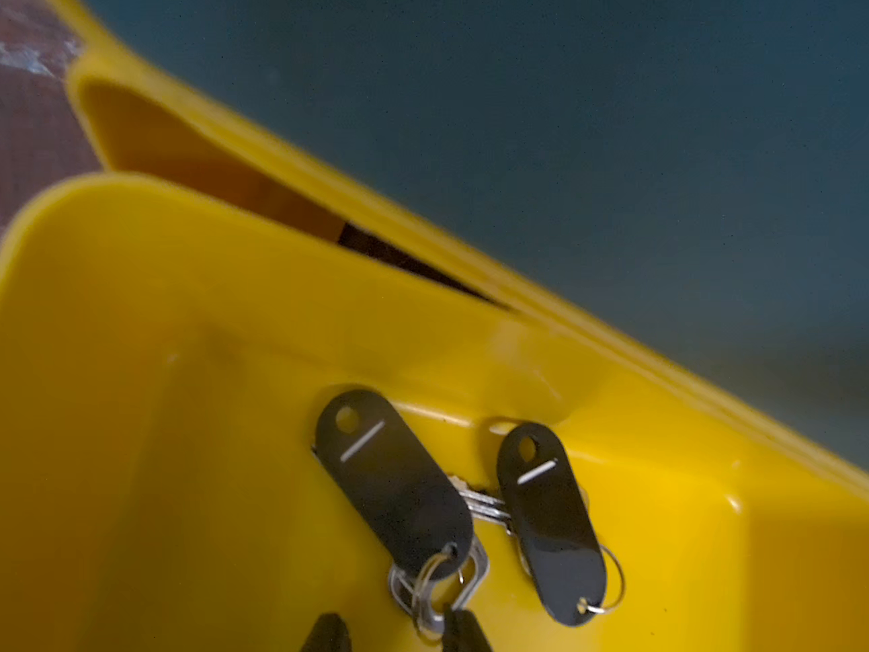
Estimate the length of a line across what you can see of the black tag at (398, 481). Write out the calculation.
True size ≈ 2.1 cm
Opposite edges: (358, 511), (431, 457)
Size in pixels = √((431 − 358)² + (511 − 457)²) = 91 px
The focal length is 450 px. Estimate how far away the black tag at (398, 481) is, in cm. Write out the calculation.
Depth = focal length × true size / size in pixels = 450 × 2.1 / 91 = 10.4 cm
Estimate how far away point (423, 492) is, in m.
0.110
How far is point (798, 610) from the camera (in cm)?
12.8
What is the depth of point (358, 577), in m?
0.109
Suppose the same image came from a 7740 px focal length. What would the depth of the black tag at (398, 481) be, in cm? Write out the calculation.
Depth = focal length × true size / size in pixels = 7740 × 2.1 / 91 = 178.6 cm
